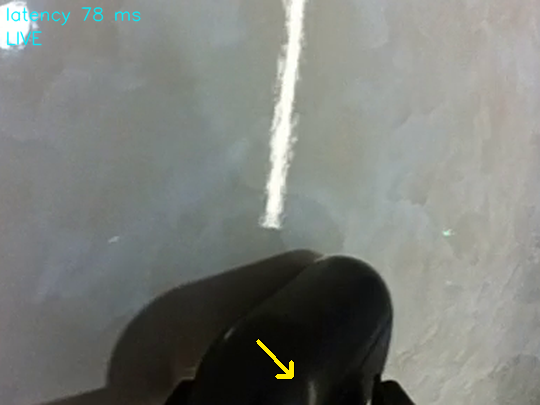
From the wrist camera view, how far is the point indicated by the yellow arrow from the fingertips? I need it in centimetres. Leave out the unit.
2.7
